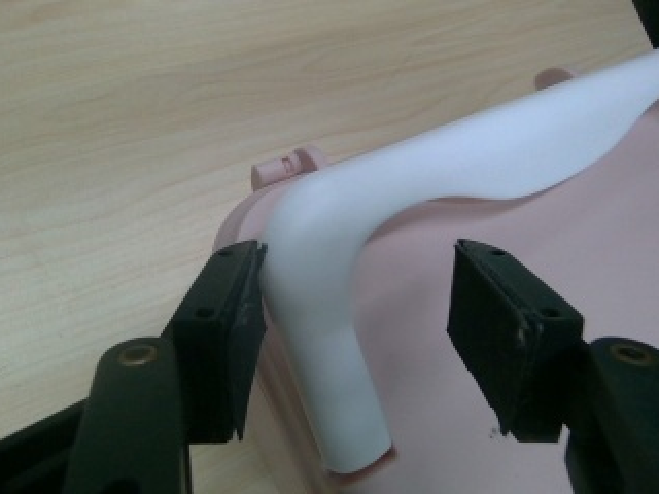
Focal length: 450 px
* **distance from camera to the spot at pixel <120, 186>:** 0.253m.
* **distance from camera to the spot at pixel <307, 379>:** 0.105m.
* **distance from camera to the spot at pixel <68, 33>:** 0.257m.
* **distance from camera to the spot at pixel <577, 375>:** 0.072m.
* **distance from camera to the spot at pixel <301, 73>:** 0.308m.
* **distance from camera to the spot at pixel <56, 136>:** 0.245m.
